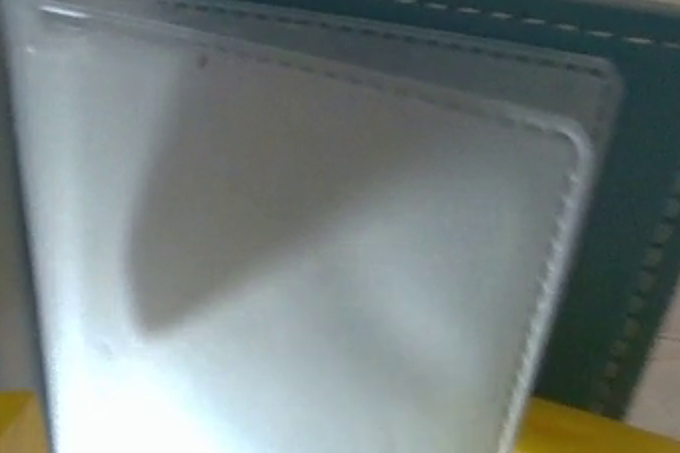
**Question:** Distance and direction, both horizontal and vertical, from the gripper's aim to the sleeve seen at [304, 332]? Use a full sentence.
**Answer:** Lining up the fingers on the sleeve seen at [304, 332] means moving them 0.006 m to the right and 0.016 m up.

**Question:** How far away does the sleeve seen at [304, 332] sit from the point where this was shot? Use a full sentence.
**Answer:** Judging by eye, the sleeve seen at [304, 332] is 0.084 m from the camera.

